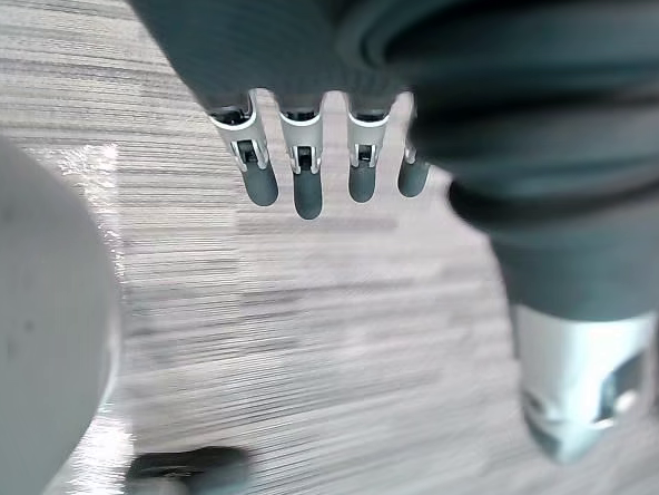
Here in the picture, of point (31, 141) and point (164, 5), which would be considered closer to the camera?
point (164, 5)

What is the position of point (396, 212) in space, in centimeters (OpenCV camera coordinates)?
(13.6, -7.0, 66.8)

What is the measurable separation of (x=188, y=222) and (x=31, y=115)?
25.3 cm

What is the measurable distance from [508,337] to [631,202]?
2.599 ft

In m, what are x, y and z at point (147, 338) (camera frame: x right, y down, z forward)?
(-0.267, 0.134, 0.499)

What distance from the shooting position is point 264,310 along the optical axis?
55.9 centimetres

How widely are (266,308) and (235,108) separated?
482 mm

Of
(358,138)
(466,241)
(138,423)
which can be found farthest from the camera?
(466,241)

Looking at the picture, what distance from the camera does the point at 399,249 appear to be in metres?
0.659

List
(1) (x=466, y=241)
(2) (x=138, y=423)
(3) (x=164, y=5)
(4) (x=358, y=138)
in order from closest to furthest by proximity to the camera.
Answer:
(3) (x=164, y=5) < (4) (x=358, y=138) < (2) (x=138, y=423) < (1) (x=466, y=241)

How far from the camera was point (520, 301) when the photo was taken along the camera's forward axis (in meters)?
0.062

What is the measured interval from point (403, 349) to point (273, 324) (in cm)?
25.6

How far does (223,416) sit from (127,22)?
25.07 inches

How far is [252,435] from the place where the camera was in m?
0.529

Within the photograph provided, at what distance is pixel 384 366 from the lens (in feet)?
2.029

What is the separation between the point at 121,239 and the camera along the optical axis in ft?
1.656

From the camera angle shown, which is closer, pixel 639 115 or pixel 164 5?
pixel 639 115

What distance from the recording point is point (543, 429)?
0.092 meters

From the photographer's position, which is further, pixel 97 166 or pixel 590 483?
pixel 590 483

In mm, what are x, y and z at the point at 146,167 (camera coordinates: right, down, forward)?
(-281, -122, 529)

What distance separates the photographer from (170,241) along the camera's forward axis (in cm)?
52.6

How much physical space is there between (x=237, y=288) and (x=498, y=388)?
1.897ft

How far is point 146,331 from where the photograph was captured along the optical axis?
19.65 inches
